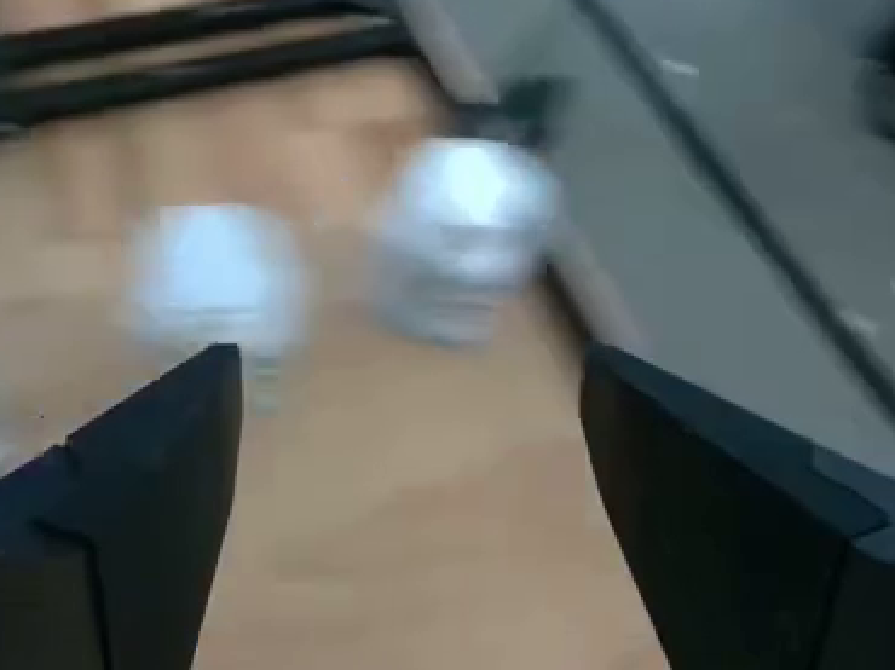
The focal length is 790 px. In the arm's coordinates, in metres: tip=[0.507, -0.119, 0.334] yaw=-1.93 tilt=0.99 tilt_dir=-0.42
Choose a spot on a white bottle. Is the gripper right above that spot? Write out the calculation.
White bottle: pixel (468, 214)
Where the gripper would land: (322, 630)
Offset right in the picture ≈ 0.043 m
Offset up in the picture ≈ 0.119 m
Picture right, in the arm's axes = (cos(yaw), sin(yaw)) = (cos(-1.93), sin(-1.93)) = (-0.352, -0.936)
Picture up, in the arm's axes = (-sin(yaw), cos(yaw)) = (0.936, -0.352)
Move = offset right × picture right + offset up × picture up = 0.043 × (-0.352, -0.936) + 0.119 × (0.936, -0.352) = (0.096, -0.082) m
New position = tip + move = (0.507, -0.119) + (0.096, -0.082) = (0.603, -0.201) m
Distance to move = √(0.096² + (-0.082)²) = 0.126 m
Lined up (within 0.02 m)? 0.126 ≥ 0.02, so no
